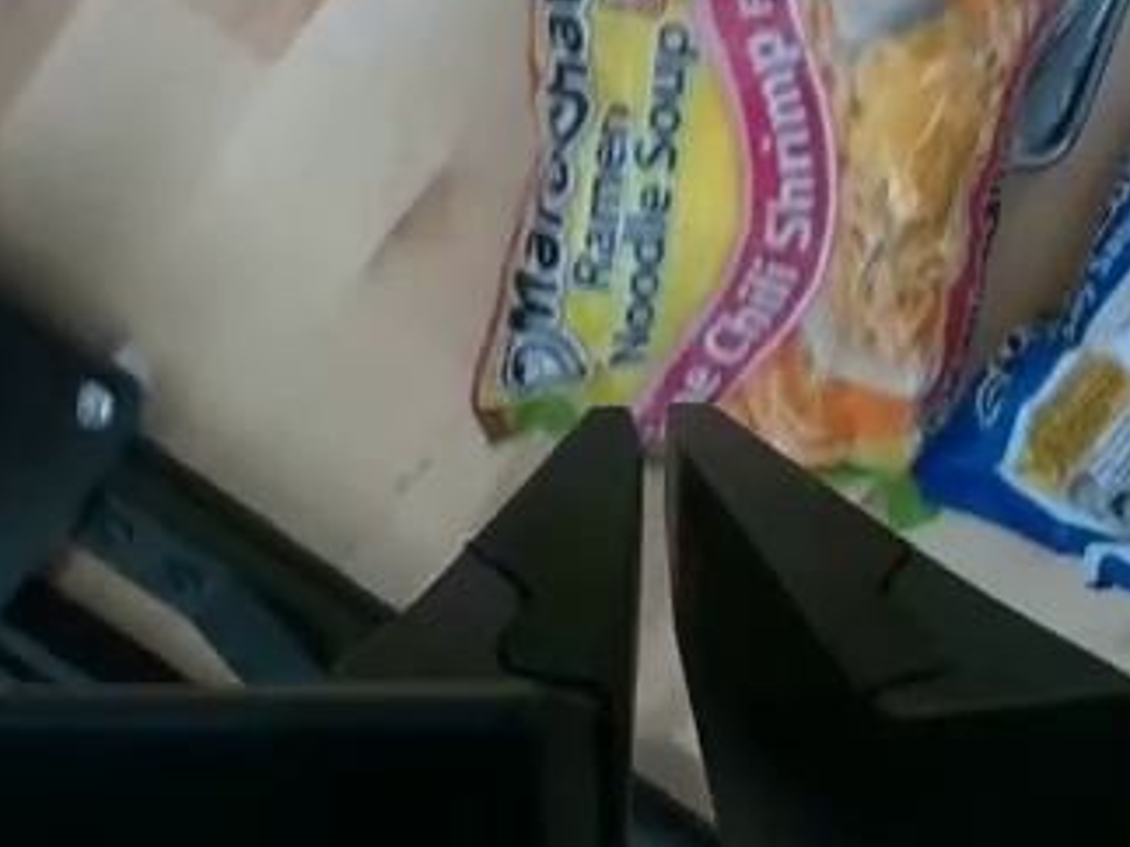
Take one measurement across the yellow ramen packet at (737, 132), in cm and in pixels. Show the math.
True span ≈ 9.5 cm
Endpoints: (536, 104), (997, 169)
Span in the image = √((997 - 536)² + (169 - 104)²) = 466 px
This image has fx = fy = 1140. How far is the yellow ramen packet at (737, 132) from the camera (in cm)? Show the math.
Depth = focal length · true span / span in the image = 1140 · 9.5 / 466 = 23.2 cm
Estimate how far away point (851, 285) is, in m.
0.23
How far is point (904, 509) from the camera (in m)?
0.26
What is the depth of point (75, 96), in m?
0.26
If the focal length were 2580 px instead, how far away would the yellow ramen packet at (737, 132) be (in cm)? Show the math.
Depth = focal length · true span / span in the image = 2580 · 9.5 / 466 = 52.6 cm
